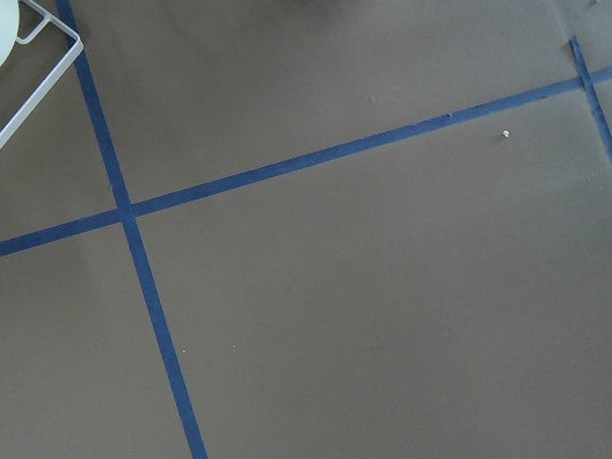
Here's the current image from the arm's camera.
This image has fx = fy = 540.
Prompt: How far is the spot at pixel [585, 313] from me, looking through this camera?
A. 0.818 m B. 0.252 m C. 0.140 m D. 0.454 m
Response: D. 0.454 m

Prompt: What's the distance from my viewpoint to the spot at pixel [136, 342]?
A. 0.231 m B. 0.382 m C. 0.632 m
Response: B. 0.382 m

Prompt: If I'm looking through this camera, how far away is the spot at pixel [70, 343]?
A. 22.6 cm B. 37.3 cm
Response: B. 37.3 cm

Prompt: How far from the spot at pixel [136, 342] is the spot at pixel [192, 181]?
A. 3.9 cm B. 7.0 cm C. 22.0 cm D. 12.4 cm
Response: D. 12.4 cm

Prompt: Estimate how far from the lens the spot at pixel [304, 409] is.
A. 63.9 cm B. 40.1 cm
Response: B. 40.1 cm

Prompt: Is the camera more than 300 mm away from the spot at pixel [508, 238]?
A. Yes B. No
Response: A. Yes

